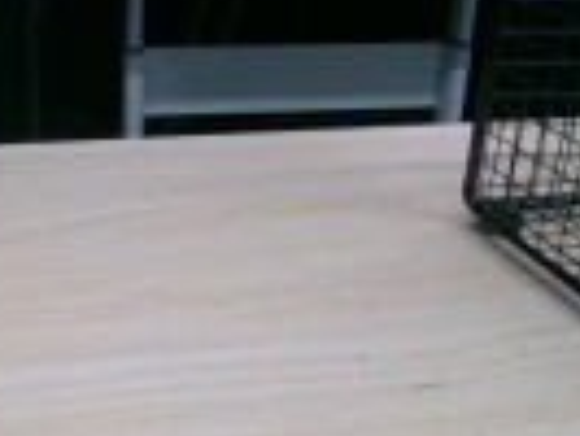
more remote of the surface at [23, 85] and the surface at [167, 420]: The surface at [23, 85]
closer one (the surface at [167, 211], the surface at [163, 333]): The surface at [163, 333]
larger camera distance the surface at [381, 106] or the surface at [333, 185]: The surface at [381, 106]
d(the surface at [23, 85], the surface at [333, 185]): 1507 mm
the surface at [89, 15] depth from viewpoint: 1913 mm
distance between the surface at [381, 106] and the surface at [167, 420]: 1699 mm
